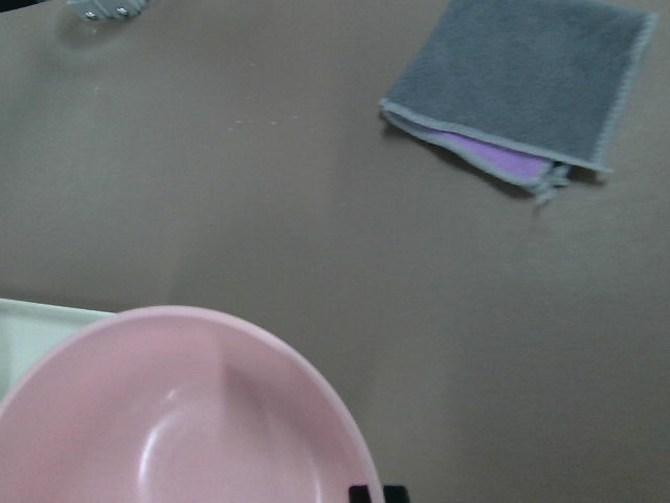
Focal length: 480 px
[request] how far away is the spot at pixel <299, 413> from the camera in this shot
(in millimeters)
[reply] 210mm.
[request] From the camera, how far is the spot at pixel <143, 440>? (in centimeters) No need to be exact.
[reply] 22cm.
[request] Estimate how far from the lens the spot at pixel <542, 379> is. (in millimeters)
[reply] 248mm.
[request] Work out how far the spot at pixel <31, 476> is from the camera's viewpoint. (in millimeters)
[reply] 192mm.
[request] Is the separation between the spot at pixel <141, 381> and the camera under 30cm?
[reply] Yes.
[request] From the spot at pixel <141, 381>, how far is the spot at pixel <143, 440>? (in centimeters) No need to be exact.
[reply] 3cm.
